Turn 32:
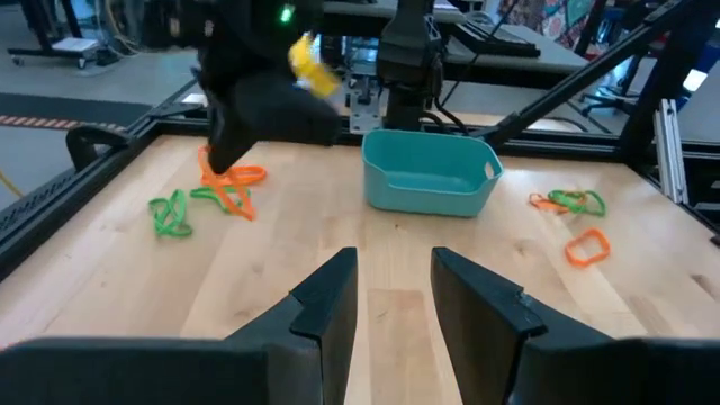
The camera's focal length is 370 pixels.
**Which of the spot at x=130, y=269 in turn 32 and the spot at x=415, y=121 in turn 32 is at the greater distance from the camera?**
The spot at x=415, y=121 in turn 32

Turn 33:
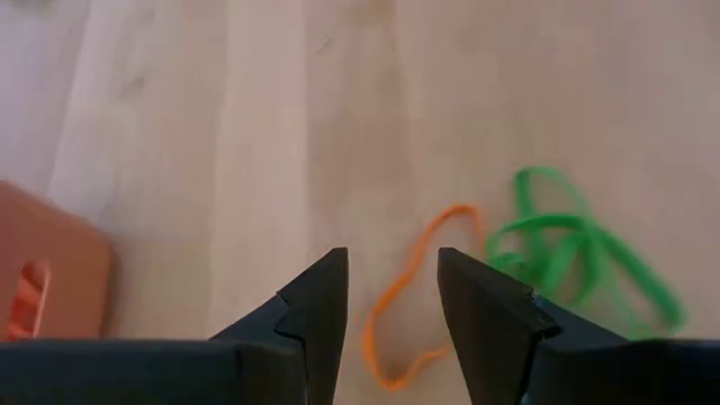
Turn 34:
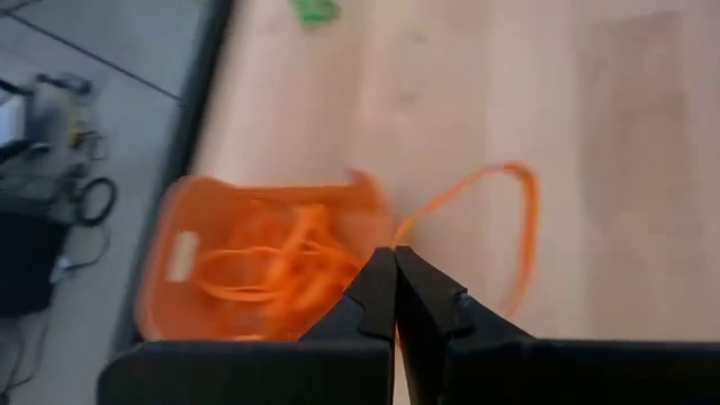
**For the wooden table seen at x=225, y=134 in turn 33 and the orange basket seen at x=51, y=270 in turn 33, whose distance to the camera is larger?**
The wooden table

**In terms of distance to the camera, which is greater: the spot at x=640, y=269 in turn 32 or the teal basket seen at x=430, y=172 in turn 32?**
The teal basket seen at x=430, y=172 in turn 32

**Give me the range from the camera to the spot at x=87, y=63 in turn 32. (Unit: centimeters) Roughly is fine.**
Approx. 333 centimeters

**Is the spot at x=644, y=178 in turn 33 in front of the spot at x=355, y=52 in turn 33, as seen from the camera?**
Yes

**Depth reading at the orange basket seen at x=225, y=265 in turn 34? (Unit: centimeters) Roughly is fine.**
Approx. 26 centimeters

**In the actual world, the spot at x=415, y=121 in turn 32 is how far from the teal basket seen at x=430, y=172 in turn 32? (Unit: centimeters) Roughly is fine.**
Approx. 11 centimeters

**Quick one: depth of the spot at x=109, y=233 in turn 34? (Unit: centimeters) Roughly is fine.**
Approx. 173 centimeters

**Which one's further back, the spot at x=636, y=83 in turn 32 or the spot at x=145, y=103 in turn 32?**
The spot at x=636, y=83 in turn 32

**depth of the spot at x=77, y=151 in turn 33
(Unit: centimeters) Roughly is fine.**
Approx. 19 centimeters

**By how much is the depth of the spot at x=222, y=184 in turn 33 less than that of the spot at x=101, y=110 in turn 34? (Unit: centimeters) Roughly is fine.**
192 centimeters

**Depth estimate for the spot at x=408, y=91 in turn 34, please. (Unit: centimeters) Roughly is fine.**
Approx. 25 centimeters

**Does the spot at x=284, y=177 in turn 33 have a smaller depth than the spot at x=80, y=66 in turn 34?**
Yes

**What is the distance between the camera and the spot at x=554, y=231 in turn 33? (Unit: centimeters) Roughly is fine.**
Approx. 14 centimeters

